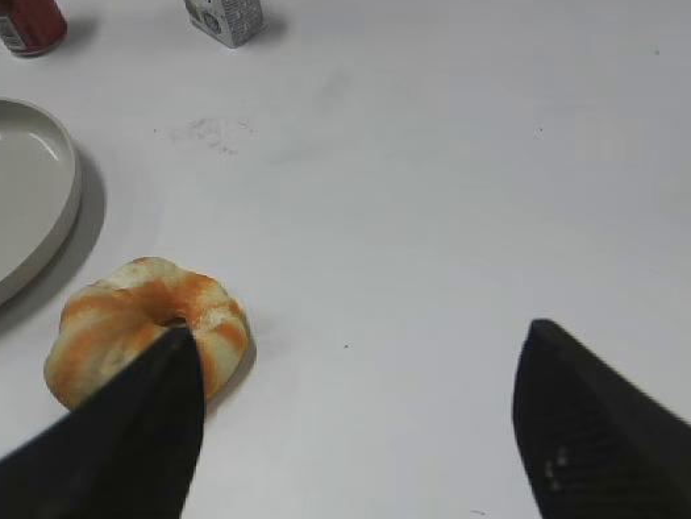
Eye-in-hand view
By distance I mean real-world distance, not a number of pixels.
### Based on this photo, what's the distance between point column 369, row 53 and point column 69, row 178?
24.3 centimetres

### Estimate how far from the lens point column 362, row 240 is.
40.8 centimetres

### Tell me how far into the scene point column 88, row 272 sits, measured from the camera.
42.8 centimetres

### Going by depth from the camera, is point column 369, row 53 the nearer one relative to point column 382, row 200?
no

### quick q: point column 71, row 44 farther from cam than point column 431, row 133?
yes

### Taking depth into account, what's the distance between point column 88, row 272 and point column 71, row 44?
25.8 centimetres

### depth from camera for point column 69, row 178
45.9 centimetres

